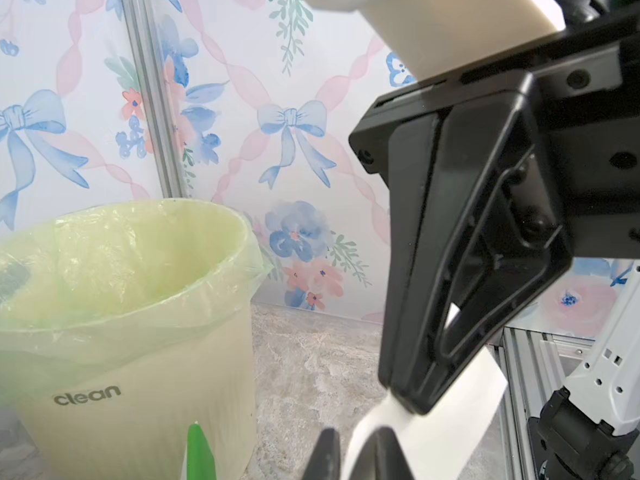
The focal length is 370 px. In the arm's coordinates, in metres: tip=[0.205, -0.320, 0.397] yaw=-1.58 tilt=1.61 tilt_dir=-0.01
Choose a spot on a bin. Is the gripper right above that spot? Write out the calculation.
Bin: pixel (87, 324)
Where the gripper would land: (358, 443)
Error right in the picture: about -0.204 m
Error up in the picture: about 0.159 m
Picture right, in the arm's axes = (cos(yaw), sin(yaw)) = (cos(-1.58), sin(-1.58)) = (-0.009, -1.000)
Picture up, in the arm's axes = (-sin(yaw), cos(yaw)) = (1.000, -0.009)
Move = error right * picture right + error up * picture up = -0.204 * (-0.009, -1.000) + 0.159 * (1.000, -0.009) = (0.161, 0.203) m
Target = tip + move = (0.205, -0.320) + (0.161, 0.203) = (0.366, -0.117) m
Length of the move = sqrt(0.161^2 + 0.203^2) = 0.259 m
Lined up (within 0.02 m)? 0.259 >= 0.02, so no
